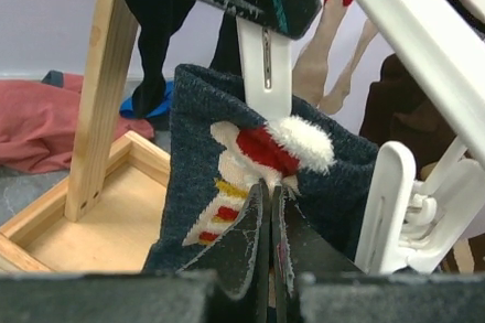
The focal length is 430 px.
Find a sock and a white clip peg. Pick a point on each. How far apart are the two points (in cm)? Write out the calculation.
Sock: at (226, 148), depth: about 14.7 cm
White clip peg: at (265, 50), depth: about 12.8 cm
Gap across the image: about 3.3 cm
Depth gap = 14.7 - 12.8 = 1.9 cm
Straight-line distance = sqrt(gap across the image^2 + depth gap^2) = sqrt(3.3^2 + 1.9^2) = 3.8 cm
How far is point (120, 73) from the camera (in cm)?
42.1
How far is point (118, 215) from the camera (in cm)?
56.6
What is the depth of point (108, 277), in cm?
3.5
